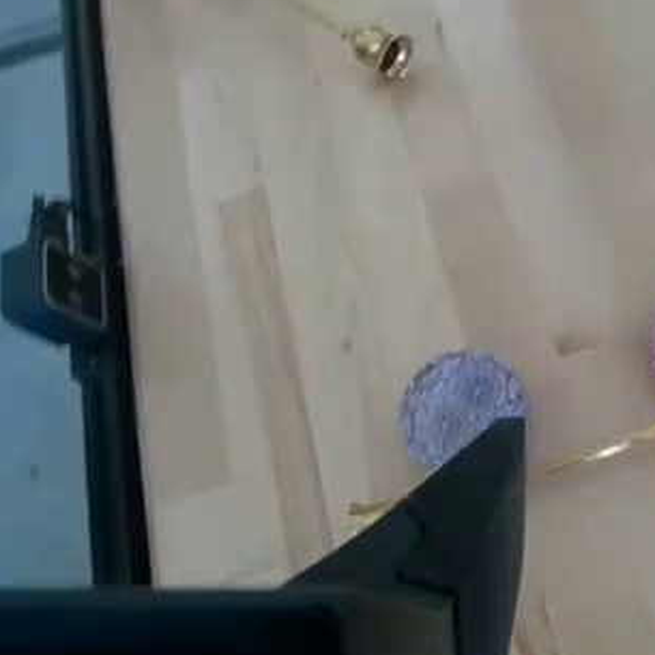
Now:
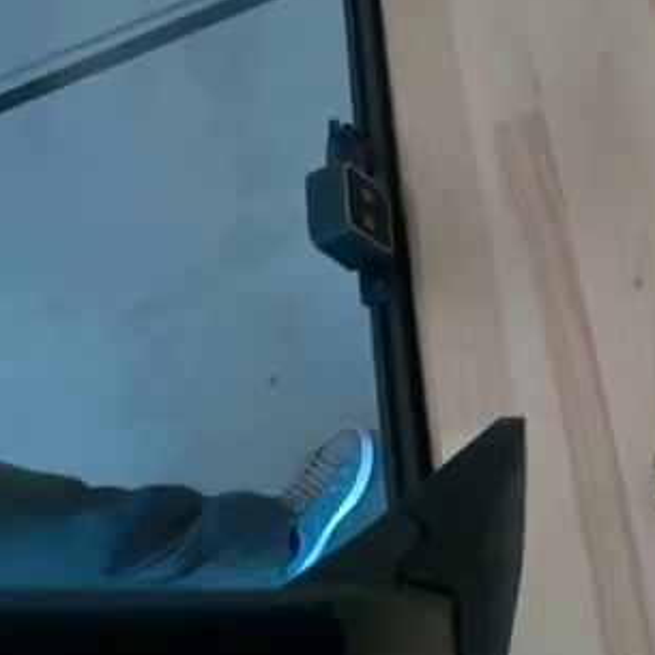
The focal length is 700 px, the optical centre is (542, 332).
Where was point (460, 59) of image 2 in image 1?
[185, 138]
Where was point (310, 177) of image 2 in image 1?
[5, 253]
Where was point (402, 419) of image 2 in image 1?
[114, 494]
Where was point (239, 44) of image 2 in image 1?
out of view
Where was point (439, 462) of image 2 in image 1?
[152, 534]
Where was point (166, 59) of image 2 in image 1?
out of view
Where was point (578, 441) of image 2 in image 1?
[290, 498]
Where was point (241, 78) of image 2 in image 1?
[1, 141]
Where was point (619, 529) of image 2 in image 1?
hidden
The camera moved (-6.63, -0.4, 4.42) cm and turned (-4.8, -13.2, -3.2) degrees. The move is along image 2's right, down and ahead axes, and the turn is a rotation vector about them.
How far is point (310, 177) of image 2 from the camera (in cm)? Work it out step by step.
Match in image 1: (5, 253)
Lens distortion: too large to triangulate
Depth ~ 37.3 cm
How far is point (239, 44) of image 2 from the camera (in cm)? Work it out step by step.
Match in image 1: out of view, so can't triangulate
Depth ~ 170.5 cm
